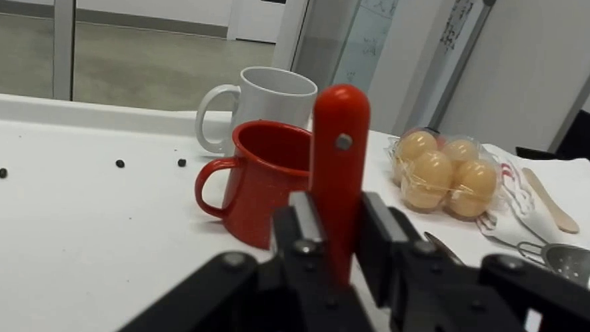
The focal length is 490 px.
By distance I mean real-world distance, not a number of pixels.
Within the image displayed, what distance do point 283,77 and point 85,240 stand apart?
26.7 cm

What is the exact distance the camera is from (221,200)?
44.2 centimetres

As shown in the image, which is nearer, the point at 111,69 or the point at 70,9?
the point at 70,9

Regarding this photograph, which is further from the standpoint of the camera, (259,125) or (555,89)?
(555,89)

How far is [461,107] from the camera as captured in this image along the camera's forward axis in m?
1.324

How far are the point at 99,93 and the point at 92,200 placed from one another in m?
1.906

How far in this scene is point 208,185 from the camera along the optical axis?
1.503ft

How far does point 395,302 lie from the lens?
135mm

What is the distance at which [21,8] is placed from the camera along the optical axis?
272.2 cm

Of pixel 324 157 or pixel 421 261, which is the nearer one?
pixel 421 261

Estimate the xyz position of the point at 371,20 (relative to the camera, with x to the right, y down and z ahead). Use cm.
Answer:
(24.9, -48.1, 165.9)

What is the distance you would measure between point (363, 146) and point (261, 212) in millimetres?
229

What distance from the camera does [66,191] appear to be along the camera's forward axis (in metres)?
0.397

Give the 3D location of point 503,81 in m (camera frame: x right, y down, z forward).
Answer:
(0.482, -0.199, 1.210)

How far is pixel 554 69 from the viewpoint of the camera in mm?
1092

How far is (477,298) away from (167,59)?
2787 mm

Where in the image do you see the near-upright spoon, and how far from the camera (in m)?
(337, 173), 0.162 m

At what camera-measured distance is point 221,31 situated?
3268 mm
